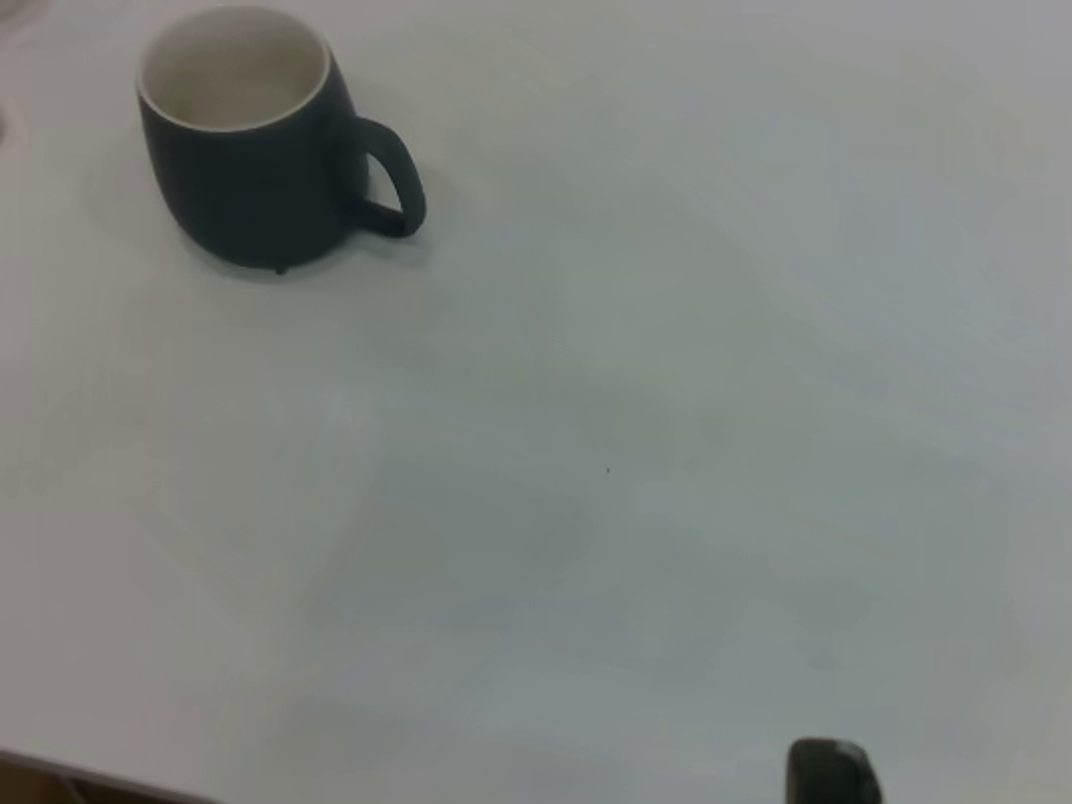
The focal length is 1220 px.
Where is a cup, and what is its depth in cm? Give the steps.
Position in the image: (261, 145)
Edges: (152, 164), (353, 110)
Span in pixels = √((353 − 152)² + (164 − 110)²) = 208 px
True span ≈ 9.1 cm
Distance = focal length × true span ÷ span in pixels = 1220 × 9.1 ÷ 208 = 53.4 cm
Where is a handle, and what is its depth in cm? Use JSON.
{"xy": [375, 139], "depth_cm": 52.9}
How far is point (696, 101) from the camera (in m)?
0.641
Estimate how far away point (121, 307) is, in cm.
56.8
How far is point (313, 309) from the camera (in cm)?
57.0
